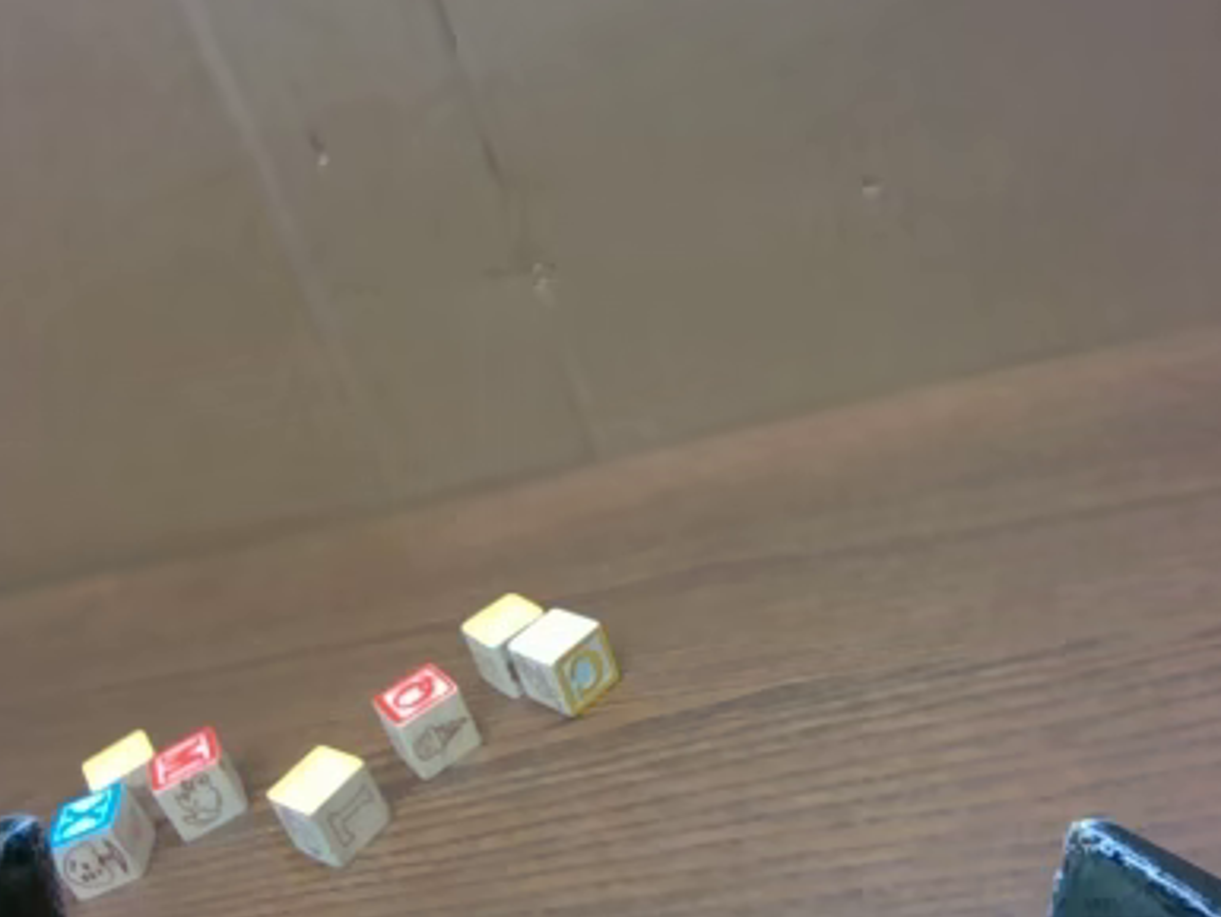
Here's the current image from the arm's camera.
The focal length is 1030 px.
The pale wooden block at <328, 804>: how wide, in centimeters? approx. 4.0 centimeters
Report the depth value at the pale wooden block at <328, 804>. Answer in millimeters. approx. 388 millimeters
